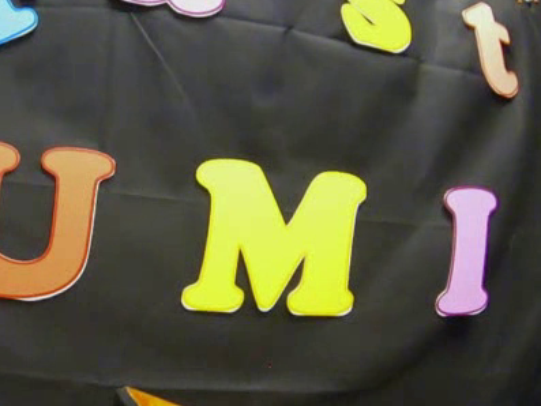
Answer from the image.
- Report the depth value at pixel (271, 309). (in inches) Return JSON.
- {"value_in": 30.8}
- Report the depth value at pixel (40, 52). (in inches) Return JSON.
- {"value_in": 24.9}
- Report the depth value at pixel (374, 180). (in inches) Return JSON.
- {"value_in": 34.1}
